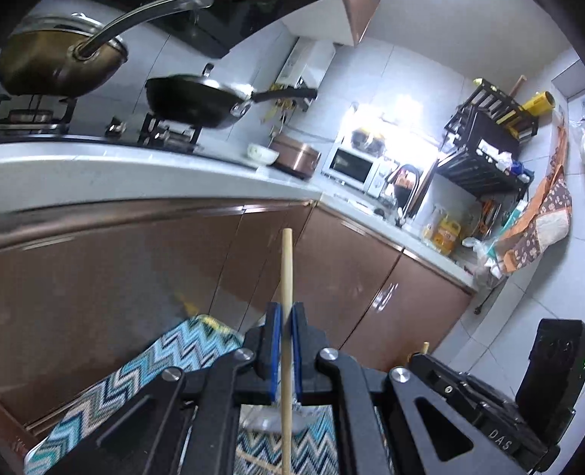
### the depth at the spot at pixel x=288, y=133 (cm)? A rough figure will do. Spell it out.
one hundred fifty-nine centimetres

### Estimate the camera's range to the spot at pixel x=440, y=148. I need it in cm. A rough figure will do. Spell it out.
one hundred twenty-eight centimetres

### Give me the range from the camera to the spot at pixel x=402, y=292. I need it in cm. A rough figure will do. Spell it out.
ninety-eight centimetres

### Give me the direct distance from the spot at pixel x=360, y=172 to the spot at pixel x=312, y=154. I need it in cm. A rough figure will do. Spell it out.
thirty-five centimetres

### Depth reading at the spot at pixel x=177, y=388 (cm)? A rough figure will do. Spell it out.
six centimetres

